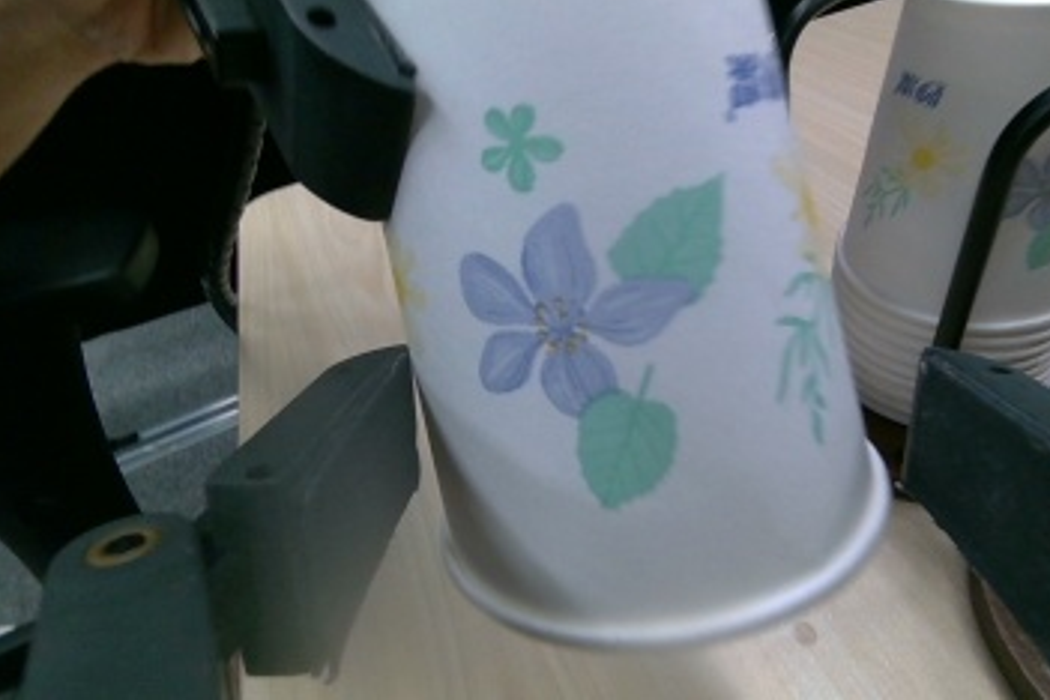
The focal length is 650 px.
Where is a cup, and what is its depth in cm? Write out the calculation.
Position in the image: (662, 474)
Opposite edges: (411, 335), (808, 261)
Size in pixels = √((808 − 411)² + (335 − 261)²) = 404 px
Real size ≈ 4.9 cm
Depth = focal length × real size ÷ size in pixels = 650 × 4.9 ÷ 404 = 7.9 cm
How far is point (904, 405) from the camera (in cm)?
20.2
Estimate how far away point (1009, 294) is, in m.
0.168
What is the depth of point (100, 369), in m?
1.426
